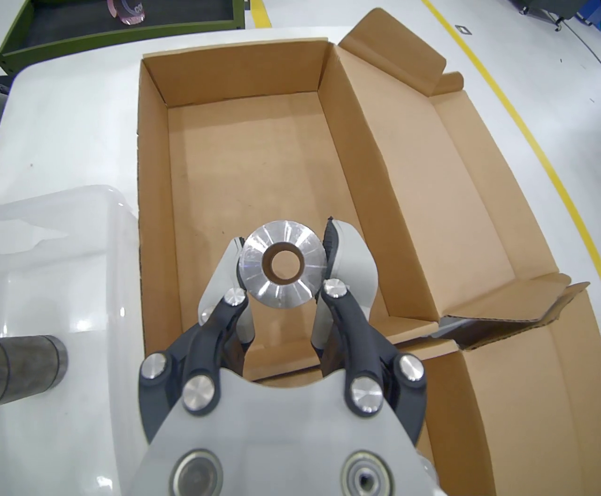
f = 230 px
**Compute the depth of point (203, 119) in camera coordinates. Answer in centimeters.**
28.1 cm

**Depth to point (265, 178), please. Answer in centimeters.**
26.2 cm

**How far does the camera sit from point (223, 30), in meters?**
0.571 m

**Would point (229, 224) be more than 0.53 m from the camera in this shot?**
no

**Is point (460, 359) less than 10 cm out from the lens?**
no

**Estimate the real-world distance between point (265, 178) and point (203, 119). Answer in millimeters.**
117 mm

